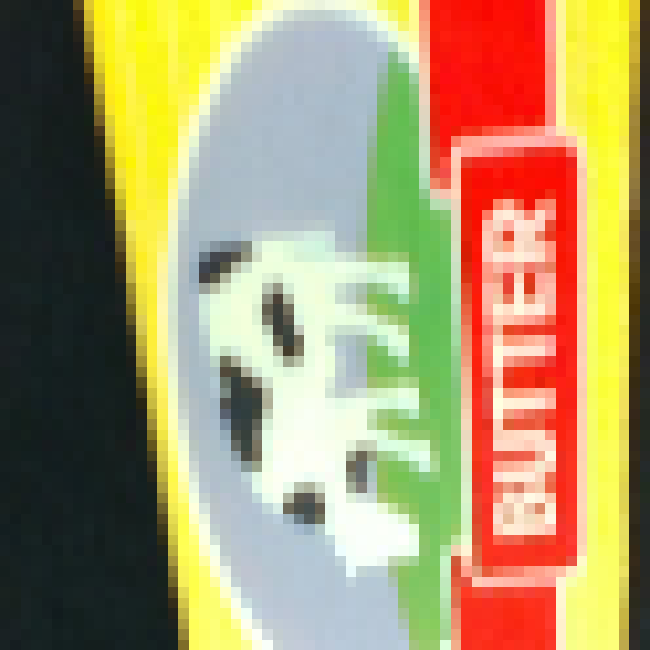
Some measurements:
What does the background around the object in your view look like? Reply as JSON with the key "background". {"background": "plain and very dark, almost black"}
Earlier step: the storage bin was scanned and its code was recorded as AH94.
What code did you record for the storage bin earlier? The code recorded for the storage bin was AH94.
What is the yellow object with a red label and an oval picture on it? A package of butter
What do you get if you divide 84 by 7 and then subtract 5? You get 7, because 84 divided by 7 is 12 and 12 minus 5 is 7.
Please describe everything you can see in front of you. A yellow butter package fills most of the view, turned sideways against a very dark background. Its design shows a white cow with black patches on green grass inside an oval, beside a red label with white lettering. The image is quite blurry.
From the camera's point of view, is pixel (57, 141) or the butter located at (340, 309) farther away? Tell me briefly. Probably pixel (57, 141).
